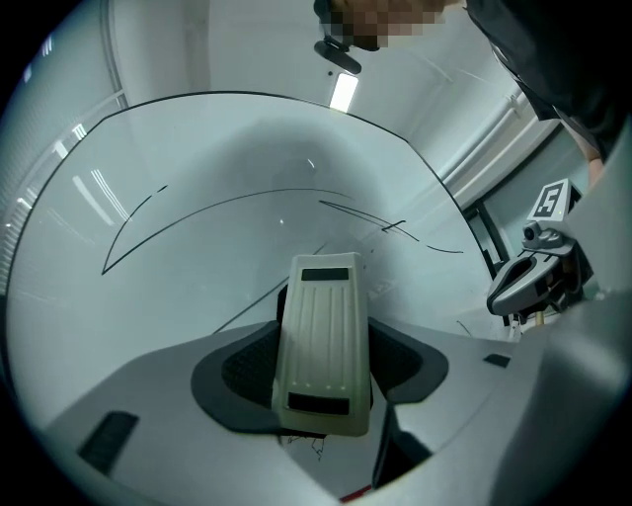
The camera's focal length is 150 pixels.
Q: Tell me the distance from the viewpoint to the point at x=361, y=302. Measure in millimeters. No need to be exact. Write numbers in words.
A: eighty-five millimetres
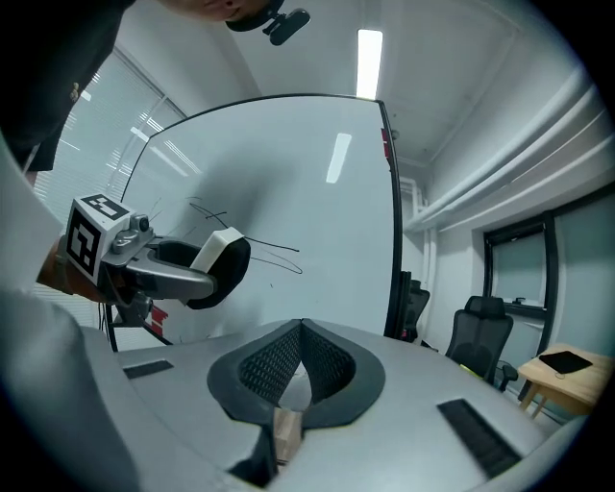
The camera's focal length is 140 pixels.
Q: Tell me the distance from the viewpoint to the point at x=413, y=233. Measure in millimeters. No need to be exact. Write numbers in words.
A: two thousand ninety-seven millimetres
